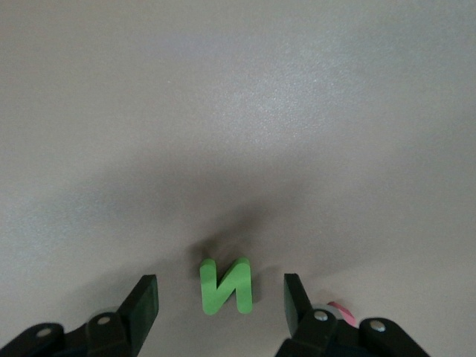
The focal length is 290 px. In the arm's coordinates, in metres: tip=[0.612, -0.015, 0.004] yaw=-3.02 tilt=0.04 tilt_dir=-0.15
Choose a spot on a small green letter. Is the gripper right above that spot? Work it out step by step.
Small green letter: at (236, 279)
Where the gripper would land: (221, 280)
Offset right in the picture ≈ 0.009 m
Offset up in the picture ≈ 0.001 m
Picture right, in the arm's axes = (cos(yaw), sin(yaw)) = (cos(-3.02), sin(-3.02)) = (-0.993, -0.121)
Picture up, in the arm's axes = (-sin(yaw), cos(yaw)) = (0.121, -0.993)
Move = offset right · picture right + offset up · picture up = 0.009 · (-0.993, -0.121) + 0.001 · (0.121, -0.993) = (-0.009, -0.002) m
New position = tip + move = (0.612, -0.015) + (-0.009, -0.002) = (0.603, -0.017) m
Distance to move = √((-0.009)² + (-0.002)²) = 0.009 m
Lined up (within 0.02 m)? 0.009 < 0.02, so yes
